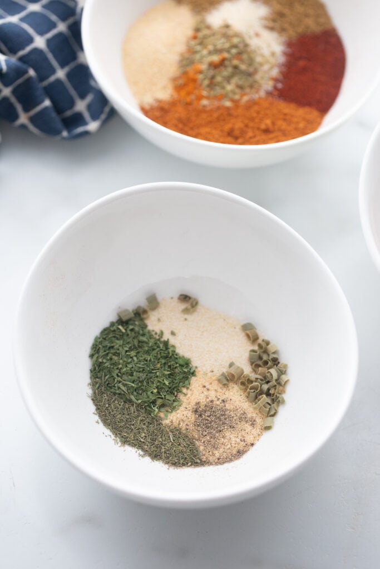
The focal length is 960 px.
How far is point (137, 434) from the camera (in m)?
0.425
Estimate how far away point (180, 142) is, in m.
0.455
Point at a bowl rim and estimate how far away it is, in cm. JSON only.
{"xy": [129, 489], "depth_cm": 37.9}
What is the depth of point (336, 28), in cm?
52.5
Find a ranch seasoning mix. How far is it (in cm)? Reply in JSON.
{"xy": [186, 382], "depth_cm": 44.0}
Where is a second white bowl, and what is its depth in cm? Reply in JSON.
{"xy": [222, 282], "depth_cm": 46.4}
